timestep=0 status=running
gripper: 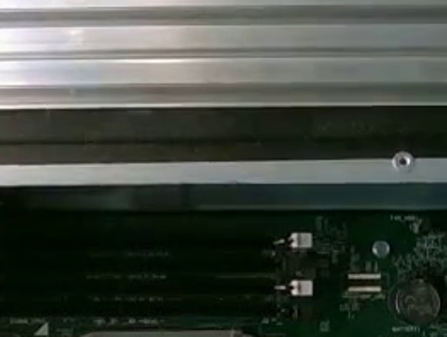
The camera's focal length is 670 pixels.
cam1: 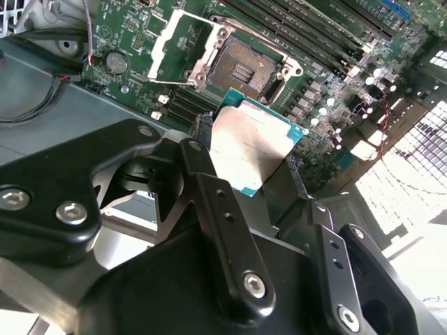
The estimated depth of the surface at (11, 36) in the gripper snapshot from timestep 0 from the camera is 33.7cm.
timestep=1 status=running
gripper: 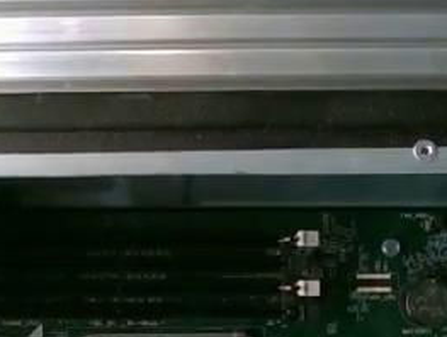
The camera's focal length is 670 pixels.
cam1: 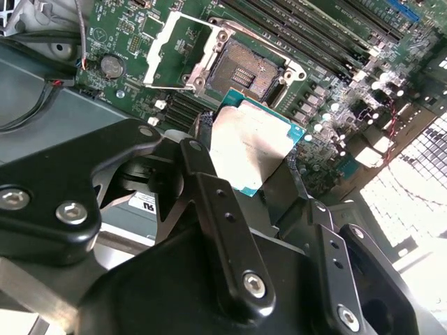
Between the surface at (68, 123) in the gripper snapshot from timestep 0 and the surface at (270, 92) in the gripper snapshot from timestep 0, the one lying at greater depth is the surface at (270, 92) in the gripper snapshot from timestep 0.
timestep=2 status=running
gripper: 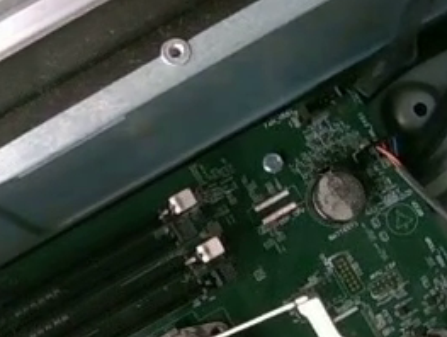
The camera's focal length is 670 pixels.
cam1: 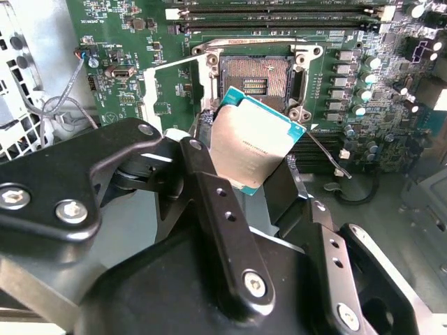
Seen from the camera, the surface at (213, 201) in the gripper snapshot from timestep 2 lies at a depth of 26.5cm.
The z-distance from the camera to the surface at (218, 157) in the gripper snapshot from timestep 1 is 14.9cm.
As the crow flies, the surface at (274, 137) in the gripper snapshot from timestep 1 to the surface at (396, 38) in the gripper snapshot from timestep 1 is 20.8cm.
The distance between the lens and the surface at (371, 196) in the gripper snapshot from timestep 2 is 27.1cm.
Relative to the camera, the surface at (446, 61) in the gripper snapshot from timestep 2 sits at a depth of 30.2cm.
